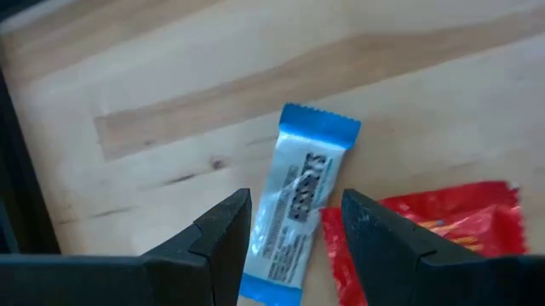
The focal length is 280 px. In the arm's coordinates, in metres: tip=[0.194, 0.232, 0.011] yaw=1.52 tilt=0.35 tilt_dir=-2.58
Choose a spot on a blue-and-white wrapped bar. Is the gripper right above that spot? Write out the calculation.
Blue-and-white wrapped bar: pixel (300, 200)
Going straight down, the gripper lands at: (303, 196)
Error right in the image ≈ -0.001 m
Error up in the image ≈ -0.002 m
Image right, in the arm's axes = (cos(yaw), sin(yaw)) = (cos(1.52), sin(1.52)) = (0.051, 0.999)
Image up, in the arm's axes = (-sin(yaw), cos(yaw)) = (-0.999, 0.051)
Move = error right × image right + error up × image up = -0.001 × (0.051, 0.999) + (-0.002) × (-0.999, 0.051) = (0.002, -0.001) m
Goal = tip + move = (0.194, 0.232) + (0.002, -0.001) = (0.196, 0.231) m
Distance to move = √(0.002² + (-0.001)²) = 0.002 m
Lined up (within 0.02 m)? 0.002 < 0.02, so yes
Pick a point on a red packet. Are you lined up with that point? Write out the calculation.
Red packet: pixel (479, 214)
Going straight down, the gripper lands at: (303, 196)
Error right in the image ≈ 0.074 m
Error up in the image ≈ -0.006 m
Image right, in the arm's axes = (cos(yaw), sin(yaw)) = (cos(1.52), sin(1.52)) = (0.051, 0.999)
Image up, in the arm's axes = (-sin(yaw), cos(yaw)) = (-0.999, 0.051)
Move = error right × image right + error up × image up = 0.074 × (0.051, 0.999) + (-0.006) × (-0.999, 0.051) = (0.010, 0.074) m
Goal = tip + move = (0.194, 0.232) + (0.010, 0.074) = (0.204, 0.306) m
Distance to move = √(0.010² + 0.074²) = 0.075 m
Lined up (within 0.02 m)? 0.075 ≥ 0.02, so no
